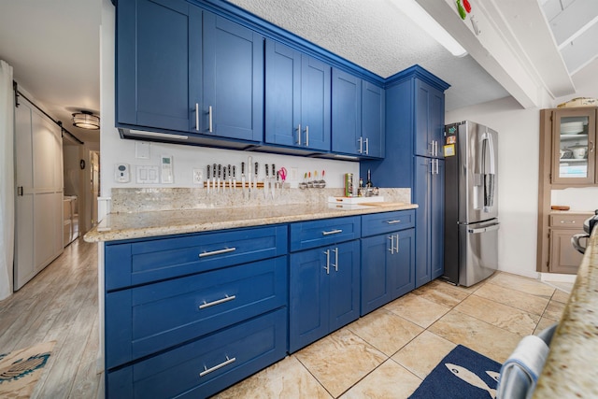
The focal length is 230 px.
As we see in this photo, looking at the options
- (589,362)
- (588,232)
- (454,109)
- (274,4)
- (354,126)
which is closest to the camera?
(589,362)

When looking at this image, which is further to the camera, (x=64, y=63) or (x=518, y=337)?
(x=64, y=63)

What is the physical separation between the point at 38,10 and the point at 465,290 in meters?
4.65

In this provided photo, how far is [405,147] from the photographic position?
8.18 ft

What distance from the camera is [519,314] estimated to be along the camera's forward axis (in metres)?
2.10

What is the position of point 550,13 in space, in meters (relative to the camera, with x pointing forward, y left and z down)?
(1.99, -2.17, -1.60)

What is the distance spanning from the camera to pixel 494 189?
2926mm

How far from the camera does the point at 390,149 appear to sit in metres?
2.64

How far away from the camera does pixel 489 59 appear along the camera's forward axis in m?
1.88

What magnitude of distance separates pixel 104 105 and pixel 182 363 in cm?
159

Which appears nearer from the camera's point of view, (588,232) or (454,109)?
(588,232)

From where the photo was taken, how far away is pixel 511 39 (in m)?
2.01

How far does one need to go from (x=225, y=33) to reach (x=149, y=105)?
2.43 feet

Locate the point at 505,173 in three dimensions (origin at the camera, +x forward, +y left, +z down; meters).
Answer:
(3.18, -2.84, -0.36)

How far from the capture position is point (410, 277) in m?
2.39

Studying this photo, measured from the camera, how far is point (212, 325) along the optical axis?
1200 millimetres

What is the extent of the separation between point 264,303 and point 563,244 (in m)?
3.66

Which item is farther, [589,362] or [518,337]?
[518,337]

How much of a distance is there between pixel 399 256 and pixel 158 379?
6.64 feet

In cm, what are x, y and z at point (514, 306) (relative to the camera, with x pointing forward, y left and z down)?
(223, -208, 104)

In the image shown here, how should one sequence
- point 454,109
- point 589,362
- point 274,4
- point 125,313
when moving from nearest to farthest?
point 589,362 < point 125,313 < point 274,4 < point 454,109

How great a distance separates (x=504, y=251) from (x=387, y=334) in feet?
8.43

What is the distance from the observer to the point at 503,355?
1.59m
